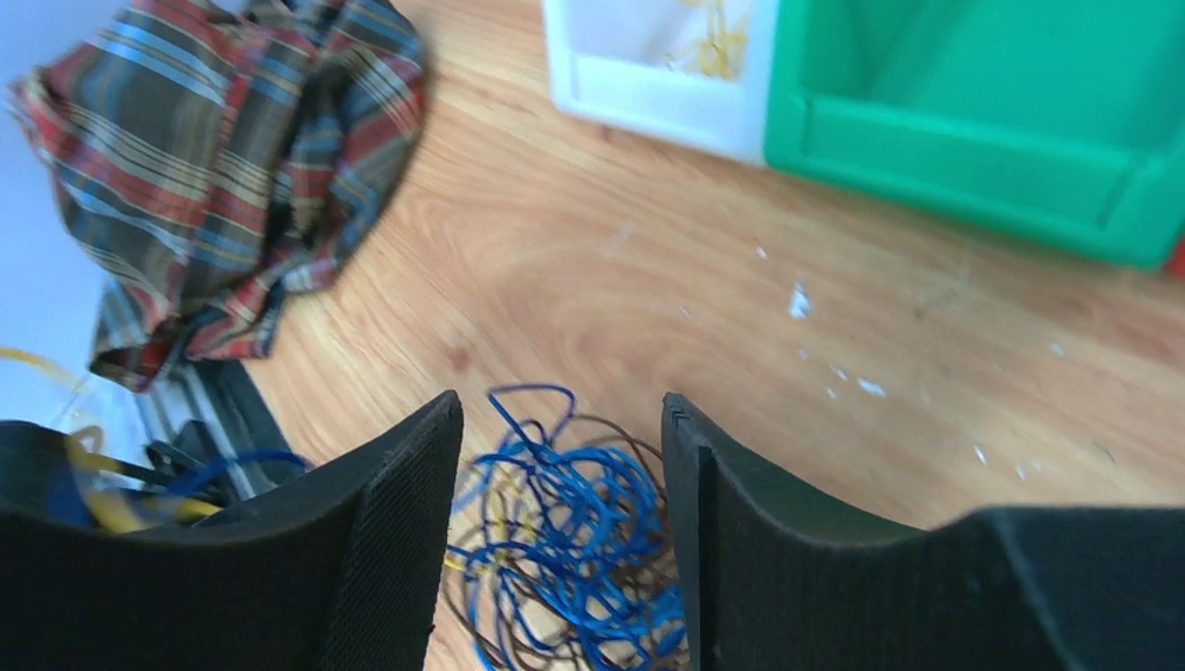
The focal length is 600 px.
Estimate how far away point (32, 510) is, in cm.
27.0
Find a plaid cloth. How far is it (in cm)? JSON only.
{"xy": [220, 125], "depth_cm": 36.4}
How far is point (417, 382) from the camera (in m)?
0.329
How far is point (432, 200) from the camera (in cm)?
37.7
